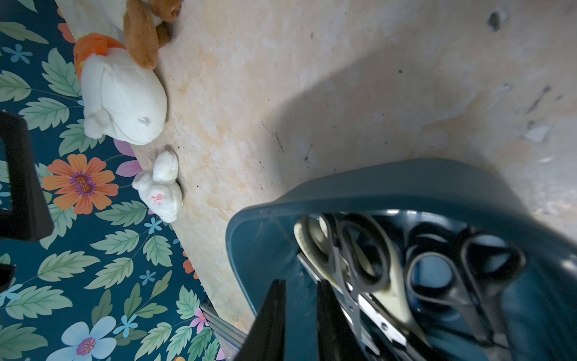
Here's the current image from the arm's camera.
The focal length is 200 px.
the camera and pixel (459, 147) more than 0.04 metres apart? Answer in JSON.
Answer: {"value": true}
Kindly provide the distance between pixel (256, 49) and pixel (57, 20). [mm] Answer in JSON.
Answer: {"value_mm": 463}
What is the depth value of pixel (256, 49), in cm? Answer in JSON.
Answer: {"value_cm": 13.9}
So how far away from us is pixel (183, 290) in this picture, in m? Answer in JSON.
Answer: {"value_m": 0.479}
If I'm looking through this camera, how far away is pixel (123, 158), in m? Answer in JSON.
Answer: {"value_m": 0.411}
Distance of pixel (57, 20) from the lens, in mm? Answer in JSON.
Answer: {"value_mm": 346}
